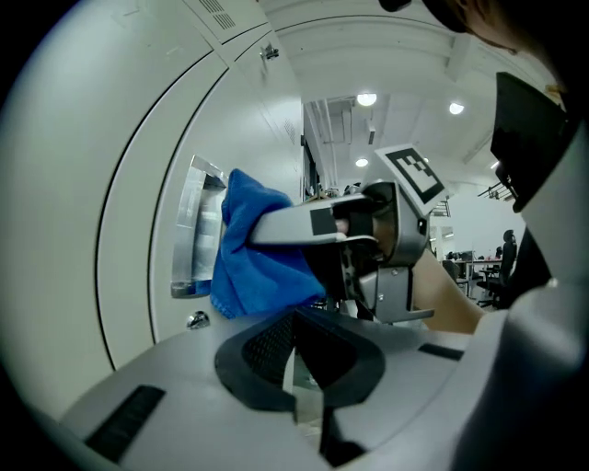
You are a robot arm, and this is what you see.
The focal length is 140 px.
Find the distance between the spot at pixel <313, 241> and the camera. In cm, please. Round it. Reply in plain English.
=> Seen from the camera, the spot at pixel <313, 241> lies at a depth of 11 cm.
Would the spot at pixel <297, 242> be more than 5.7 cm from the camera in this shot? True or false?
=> true
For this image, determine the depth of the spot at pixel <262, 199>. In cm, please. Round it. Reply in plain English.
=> The camera sees the spot at pixel <262, 199> at a depth of 12 cm.
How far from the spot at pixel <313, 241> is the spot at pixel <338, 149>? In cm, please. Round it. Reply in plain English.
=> Straight-line distance, the spot at pixel <338, 149> to the spot at pixel <313, 241>: 539 cm.
